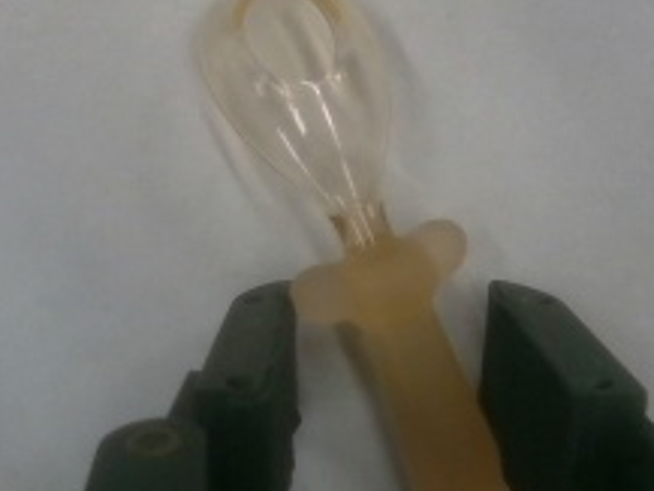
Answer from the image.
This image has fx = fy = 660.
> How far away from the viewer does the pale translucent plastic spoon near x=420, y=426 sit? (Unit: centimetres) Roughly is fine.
9 centimetres
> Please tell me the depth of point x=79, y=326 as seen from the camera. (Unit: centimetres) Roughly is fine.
11 centimetres
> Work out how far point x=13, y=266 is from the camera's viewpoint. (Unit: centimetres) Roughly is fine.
11 centimetres
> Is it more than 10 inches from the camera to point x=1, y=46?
No
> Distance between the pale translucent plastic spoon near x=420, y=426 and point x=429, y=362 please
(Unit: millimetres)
9 millimetres
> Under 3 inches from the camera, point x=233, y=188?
No
